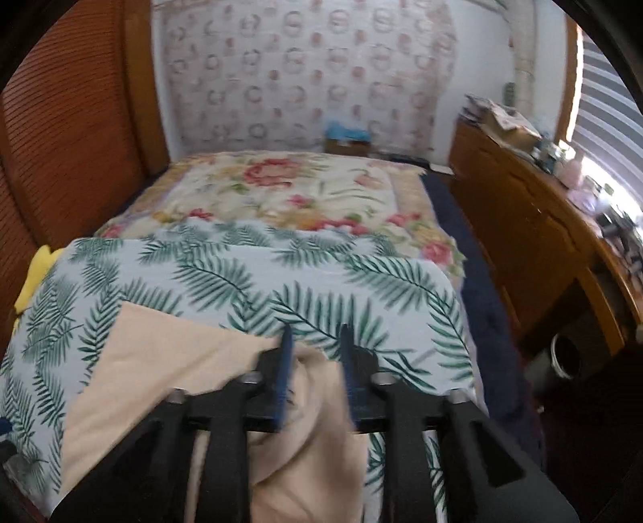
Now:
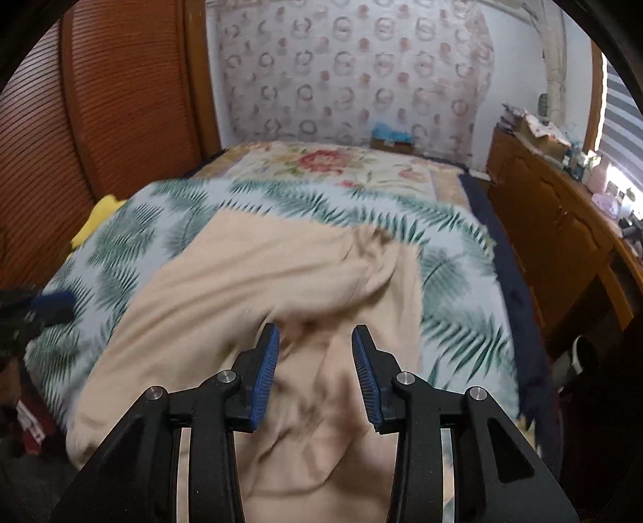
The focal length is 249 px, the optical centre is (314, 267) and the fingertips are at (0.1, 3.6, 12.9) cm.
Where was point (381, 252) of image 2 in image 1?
[308, 385]
